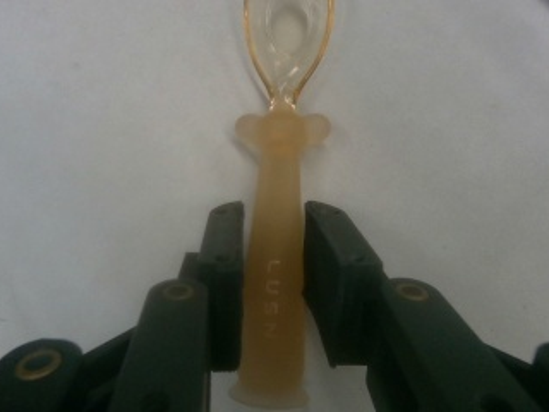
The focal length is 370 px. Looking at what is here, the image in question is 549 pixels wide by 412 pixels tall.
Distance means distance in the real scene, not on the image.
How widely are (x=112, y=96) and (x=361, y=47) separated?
0.083 m

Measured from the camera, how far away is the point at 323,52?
0.116m

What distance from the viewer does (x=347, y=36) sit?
12.3 cm

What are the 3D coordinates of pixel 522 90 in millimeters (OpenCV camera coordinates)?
(75, -35, 120)

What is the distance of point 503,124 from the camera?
0.119 meters

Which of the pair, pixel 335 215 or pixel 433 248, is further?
pixel 433 248

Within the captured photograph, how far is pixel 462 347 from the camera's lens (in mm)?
57

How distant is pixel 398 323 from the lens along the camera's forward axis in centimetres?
6.3

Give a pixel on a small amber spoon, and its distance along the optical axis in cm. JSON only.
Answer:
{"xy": [278, 239], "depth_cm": 8.8}

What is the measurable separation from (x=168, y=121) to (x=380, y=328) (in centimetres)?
8.9

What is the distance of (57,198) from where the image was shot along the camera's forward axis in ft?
0.382

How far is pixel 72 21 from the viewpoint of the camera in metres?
0.125

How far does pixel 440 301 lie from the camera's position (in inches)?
2.71

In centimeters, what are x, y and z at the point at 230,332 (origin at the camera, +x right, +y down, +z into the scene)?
(-0.9, 2.5, 7.3)

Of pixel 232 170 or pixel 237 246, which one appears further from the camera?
pixel 232 170

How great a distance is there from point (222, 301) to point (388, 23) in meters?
0.104

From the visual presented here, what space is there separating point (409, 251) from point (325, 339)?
4.8 centimetres
